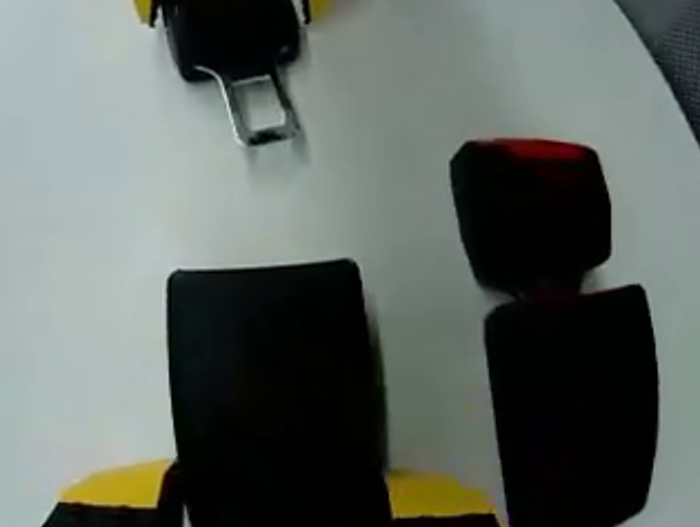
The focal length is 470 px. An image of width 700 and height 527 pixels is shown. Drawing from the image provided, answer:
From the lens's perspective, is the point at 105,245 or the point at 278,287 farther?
the point at 105,245

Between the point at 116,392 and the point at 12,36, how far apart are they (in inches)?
6.71

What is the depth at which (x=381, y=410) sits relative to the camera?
0.433 feet

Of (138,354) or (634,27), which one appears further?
(634,27)

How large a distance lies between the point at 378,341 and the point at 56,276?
0.339ft

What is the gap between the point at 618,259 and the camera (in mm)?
163

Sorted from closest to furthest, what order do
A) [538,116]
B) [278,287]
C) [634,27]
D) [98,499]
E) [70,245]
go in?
[98,499]
[278,287]
[70,245]
[538,116]
[634,27]

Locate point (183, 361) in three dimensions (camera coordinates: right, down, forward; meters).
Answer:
(-0.037, 0.023, 0.101)

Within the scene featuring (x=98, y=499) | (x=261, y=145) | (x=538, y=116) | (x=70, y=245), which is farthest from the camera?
(x=538, y=116)

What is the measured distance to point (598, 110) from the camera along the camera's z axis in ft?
0.609

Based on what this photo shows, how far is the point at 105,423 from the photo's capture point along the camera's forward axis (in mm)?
118

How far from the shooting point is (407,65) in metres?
0.174

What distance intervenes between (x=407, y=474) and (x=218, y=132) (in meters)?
0.122

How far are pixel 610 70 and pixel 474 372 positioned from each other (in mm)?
170

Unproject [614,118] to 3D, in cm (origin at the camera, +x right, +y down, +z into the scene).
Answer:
(12.5, -6.3, 18.6)

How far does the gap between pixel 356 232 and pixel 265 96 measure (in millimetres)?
59

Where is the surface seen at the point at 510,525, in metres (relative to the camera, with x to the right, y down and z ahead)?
(0.052, 0.079, 0.122)

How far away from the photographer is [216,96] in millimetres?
157

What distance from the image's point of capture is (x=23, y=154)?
0.139 metres

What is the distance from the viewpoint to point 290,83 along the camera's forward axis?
0.163m

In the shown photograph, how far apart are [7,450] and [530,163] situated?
18.3 centimetres

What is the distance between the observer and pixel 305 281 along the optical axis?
109 mm

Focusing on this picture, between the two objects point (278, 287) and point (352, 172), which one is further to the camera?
point (352, 172)
